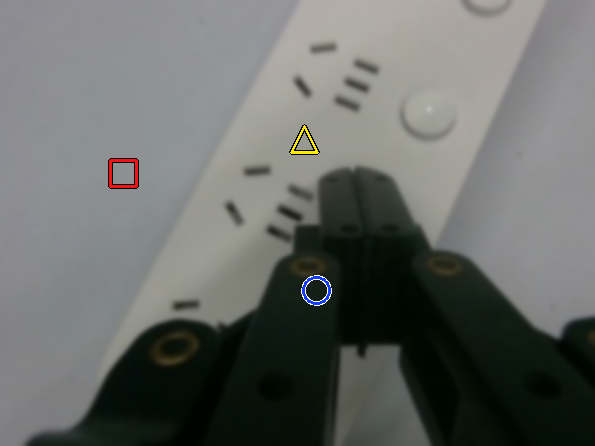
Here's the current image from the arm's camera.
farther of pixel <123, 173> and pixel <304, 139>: pixel <123, 173>
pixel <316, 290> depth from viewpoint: 0.069 m
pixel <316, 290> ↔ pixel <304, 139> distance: 0.058 m
